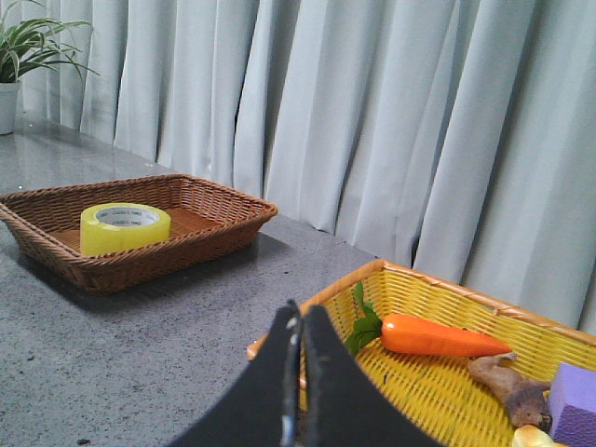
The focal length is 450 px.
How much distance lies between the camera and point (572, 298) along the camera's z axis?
0.614 meters

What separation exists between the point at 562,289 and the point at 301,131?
482 millimetres

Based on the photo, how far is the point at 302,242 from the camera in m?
0.778

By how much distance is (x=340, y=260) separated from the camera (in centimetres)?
73.4

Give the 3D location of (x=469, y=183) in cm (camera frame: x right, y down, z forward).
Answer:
(24.4, -4.3, 66.5)

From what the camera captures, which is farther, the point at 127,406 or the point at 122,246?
the point at 122,246

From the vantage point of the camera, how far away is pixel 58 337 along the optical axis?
17.66 inches

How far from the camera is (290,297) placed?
1.949 feet

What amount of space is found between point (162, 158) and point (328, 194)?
511 mm

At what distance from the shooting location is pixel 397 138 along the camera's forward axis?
701mm

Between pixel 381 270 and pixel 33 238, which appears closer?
pixel 33 238

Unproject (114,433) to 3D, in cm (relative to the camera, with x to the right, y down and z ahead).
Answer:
(-14.3, 16.8, 35.1)

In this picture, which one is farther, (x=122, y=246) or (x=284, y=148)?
(x=284, y=148)

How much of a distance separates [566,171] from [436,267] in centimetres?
23.0

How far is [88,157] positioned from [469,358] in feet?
3.100

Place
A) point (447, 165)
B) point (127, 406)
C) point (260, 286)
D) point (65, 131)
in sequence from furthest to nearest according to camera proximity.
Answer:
point (65, 131) → point (447, 165) → point (260, 286) → point (127, 406)

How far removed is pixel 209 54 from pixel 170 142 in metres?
0.250

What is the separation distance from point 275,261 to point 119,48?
785mm

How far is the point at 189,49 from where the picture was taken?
3.241 feet

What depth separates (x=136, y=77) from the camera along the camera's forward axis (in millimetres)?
1105

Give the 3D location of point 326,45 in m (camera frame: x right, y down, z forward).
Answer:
(0.041, -0.281, 0.763)

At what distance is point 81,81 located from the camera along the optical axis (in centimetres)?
127.5

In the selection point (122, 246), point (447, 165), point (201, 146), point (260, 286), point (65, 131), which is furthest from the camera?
point (65, 131)
